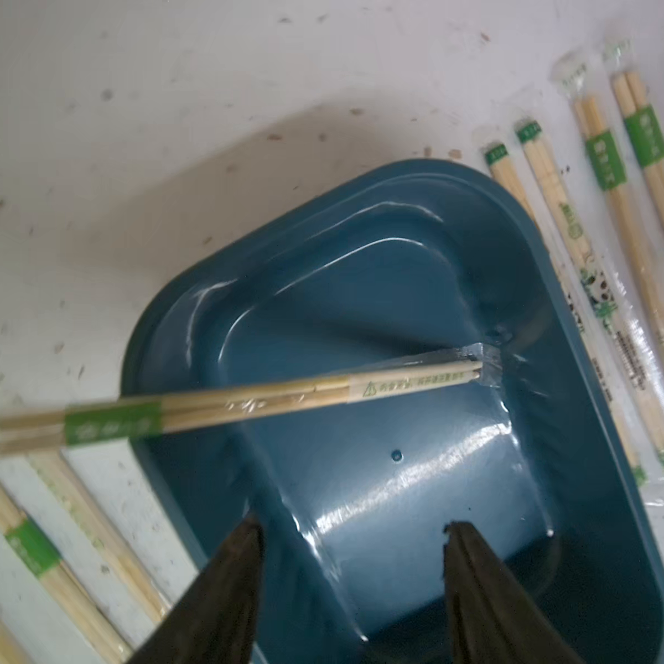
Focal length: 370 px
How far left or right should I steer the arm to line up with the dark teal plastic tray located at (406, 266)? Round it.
3 centimetres to the right
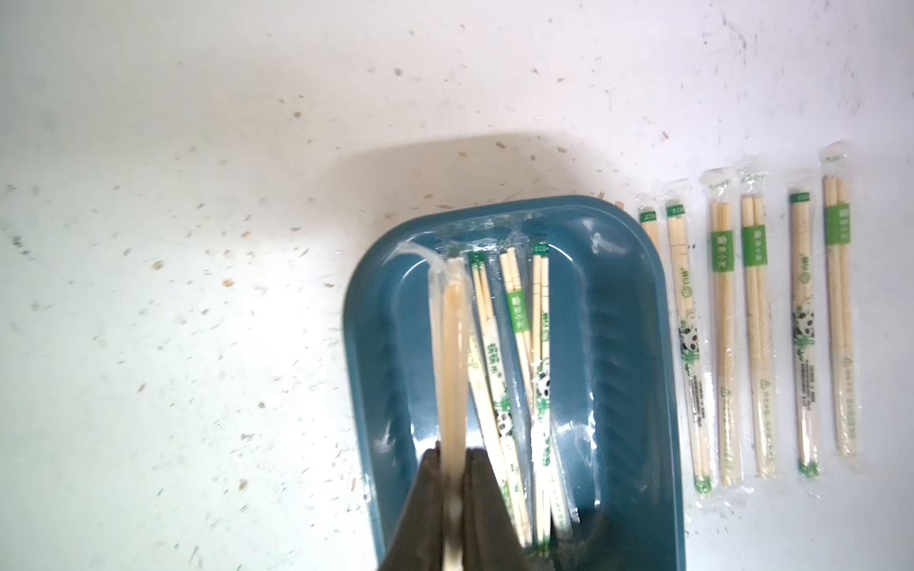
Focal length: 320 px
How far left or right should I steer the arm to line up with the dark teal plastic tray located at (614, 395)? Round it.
11 centimetres to the right
